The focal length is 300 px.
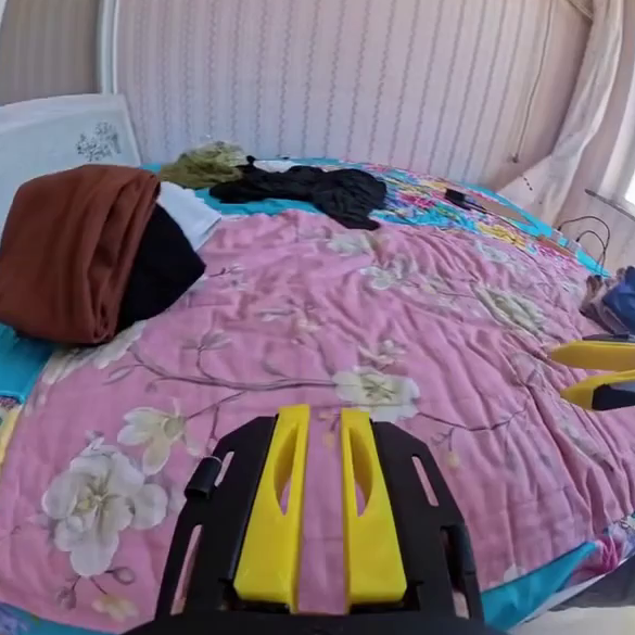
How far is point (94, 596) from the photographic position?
0.128 metres

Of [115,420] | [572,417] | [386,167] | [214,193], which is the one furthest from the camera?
[386,167]

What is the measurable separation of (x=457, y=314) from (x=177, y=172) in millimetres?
1177

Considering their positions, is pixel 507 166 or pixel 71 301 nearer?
pixel 71 301

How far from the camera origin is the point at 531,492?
23.5 cm

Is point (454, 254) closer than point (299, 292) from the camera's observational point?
No

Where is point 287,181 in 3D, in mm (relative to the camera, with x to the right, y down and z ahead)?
(-106, -475, 1036)

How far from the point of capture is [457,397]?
337 mm

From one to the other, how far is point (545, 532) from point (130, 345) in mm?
525

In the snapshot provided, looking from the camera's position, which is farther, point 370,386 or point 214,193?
point 214,193

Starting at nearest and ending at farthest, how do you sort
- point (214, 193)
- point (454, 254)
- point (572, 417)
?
point (572, 417)
point (454, 254)
point (214, 193)

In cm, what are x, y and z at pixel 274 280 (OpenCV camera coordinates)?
(-7.0, -6.1, 49.9)

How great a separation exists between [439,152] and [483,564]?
222.2cm

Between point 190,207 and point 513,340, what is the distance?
0.608 metres

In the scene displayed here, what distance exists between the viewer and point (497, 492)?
0.775 ft

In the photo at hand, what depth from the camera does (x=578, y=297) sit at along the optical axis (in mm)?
678

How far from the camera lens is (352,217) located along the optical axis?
79.9cm

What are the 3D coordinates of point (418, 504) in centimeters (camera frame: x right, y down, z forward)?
(2.8, 4.9, 6.9)

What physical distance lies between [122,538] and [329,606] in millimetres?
176

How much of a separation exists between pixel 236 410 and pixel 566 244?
150.3 centimetres

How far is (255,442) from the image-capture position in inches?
3.67

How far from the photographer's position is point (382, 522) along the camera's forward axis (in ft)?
0.209

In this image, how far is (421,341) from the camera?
41.8 centimetres
